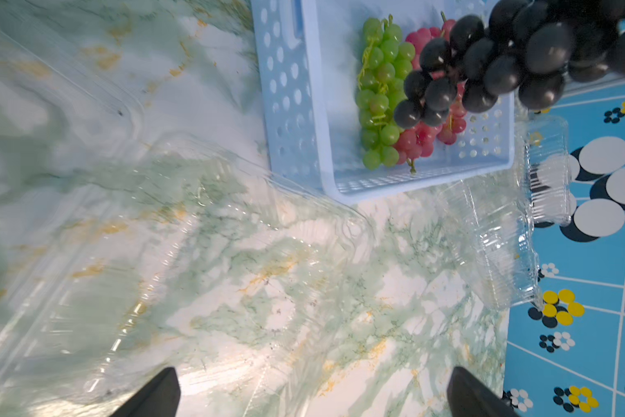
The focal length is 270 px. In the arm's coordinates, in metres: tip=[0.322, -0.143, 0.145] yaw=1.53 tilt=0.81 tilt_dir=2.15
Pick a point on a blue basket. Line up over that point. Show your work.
Blue basket: pixel (307, 28)
Spot straight below the gripper: (186, 297)
Gap right in the picture ≈ 0.049 m
Gap up in the picture ≈ 0.158 m
Picture right, in the arm's axes = (cos(yaw), sin(yaw)) = (cos(1.53), sin(1.53)) = (0.041, 0.999)
Picture up, in the arm's axes = (-sin(yaw), cos(yaw)) = (-0.999, 0.041)
Move = gap right × picture right + gap up × picture up = 0.049 × (0.041, 0.999) + 0.158 × (-0.999, 0.041) = (-0.156, 0.055) m
Target = tip + move = (0.322, -0.143) + (-0.156, 0.055) = (0.166, -0.088) m
Distance to move = √((-0.156)² + 0.055²) = 0.165 m
Lined up to begin with (within 0.02 m)? 0.165 ≥ 0.02, so no
